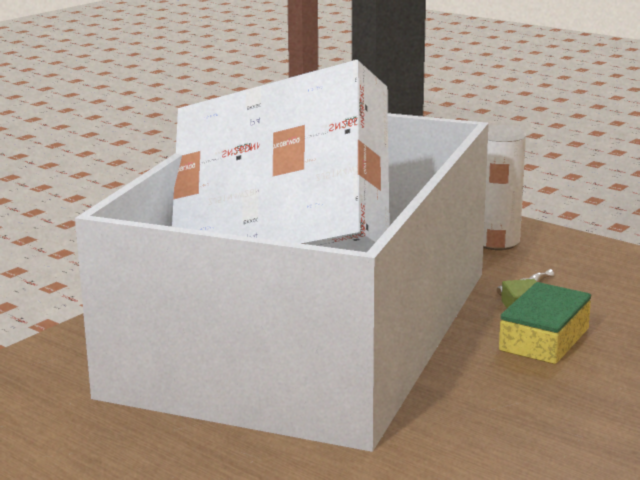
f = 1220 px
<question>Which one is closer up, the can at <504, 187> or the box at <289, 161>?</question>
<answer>The box</answer>
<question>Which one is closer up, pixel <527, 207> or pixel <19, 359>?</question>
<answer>Pixel <19, 359></answer>
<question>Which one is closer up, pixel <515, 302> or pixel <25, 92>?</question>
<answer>Pixel <515, 302></answer>
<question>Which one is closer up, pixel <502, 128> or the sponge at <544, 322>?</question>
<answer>The sponge at <544, 322></answer>
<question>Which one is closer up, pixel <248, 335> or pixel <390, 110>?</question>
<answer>Pixel <248, 335></answer>
